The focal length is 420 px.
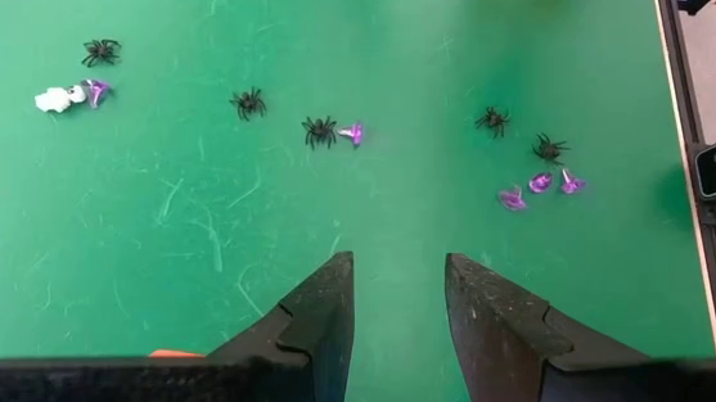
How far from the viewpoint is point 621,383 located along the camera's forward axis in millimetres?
44

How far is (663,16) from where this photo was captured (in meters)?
0.429

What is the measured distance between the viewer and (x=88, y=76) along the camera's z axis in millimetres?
363

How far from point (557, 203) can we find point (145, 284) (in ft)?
1.095

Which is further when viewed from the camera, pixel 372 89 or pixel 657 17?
pixel 657 17

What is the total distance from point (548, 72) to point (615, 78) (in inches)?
2.65

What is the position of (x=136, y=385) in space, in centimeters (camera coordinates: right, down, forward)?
(-1.9, 1.6, 3.6)

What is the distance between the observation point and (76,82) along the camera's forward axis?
1.182ft

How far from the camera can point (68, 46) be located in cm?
37.2

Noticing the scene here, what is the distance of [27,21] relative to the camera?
0.378m

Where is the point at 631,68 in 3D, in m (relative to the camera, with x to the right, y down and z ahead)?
(0.270, -0.130, 0.401)

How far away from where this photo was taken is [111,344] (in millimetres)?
294

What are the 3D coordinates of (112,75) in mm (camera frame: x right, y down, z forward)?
(-216, -111, 365)

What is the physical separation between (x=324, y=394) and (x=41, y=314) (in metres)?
0.325

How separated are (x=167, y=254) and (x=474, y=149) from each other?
0.869ft

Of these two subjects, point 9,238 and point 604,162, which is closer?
point 9,238

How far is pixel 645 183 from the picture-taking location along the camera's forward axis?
0.361 meters

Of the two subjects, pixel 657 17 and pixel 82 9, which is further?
pixel 657 17

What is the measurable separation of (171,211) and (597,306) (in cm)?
34.2

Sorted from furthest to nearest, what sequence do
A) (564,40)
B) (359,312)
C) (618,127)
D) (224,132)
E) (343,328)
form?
(564,40), (618,127), (224,132), (359,312), (343,328)

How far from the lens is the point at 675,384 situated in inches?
1.48

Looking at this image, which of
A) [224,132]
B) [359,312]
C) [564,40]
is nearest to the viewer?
[359,312]

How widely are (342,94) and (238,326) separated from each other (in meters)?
0.212
